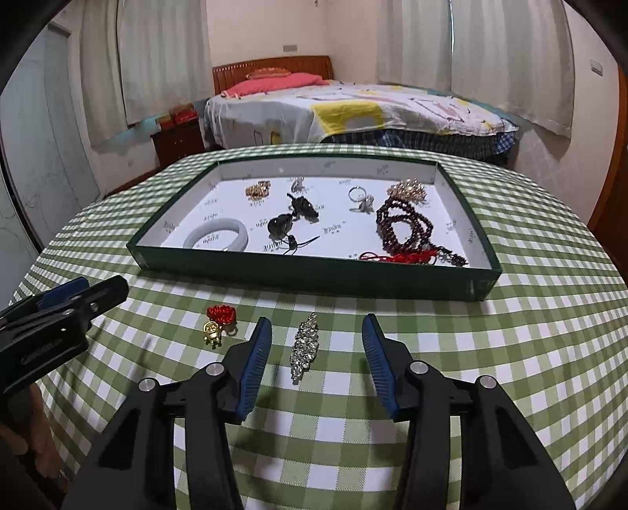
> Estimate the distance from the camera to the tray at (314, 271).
~6.3 inches
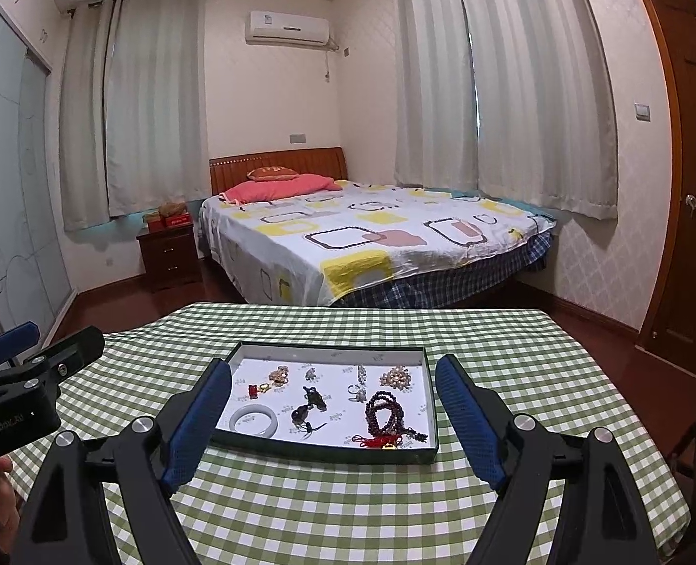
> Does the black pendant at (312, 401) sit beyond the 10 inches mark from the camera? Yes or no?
yes
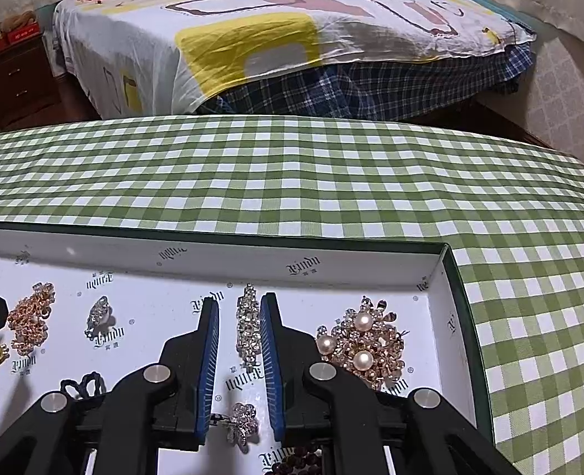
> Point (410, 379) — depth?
~6.0 inches
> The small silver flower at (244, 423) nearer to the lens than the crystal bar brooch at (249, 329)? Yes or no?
yes
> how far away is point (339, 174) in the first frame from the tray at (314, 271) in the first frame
~8.1 inches
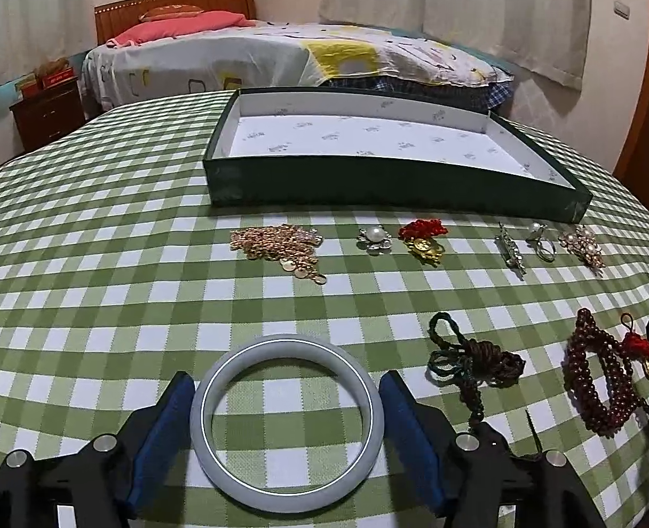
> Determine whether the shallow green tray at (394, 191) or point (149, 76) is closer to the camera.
the shallow green tray at (394, 191)
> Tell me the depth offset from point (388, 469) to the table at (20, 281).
~1.8 inches
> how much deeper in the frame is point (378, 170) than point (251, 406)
~3.4 inches
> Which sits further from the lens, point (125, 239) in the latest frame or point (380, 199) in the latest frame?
point (380, 199) in the latest frame
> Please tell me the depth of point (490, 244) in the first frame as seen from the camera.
~6.0 inches
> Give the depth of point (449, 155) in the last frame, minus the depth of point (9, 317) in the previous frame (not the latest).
6.0 inches
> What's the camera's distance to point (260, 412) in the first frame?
~4.5 inches
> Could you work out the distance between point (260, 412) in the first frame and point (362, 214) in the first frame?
~8.2 inches
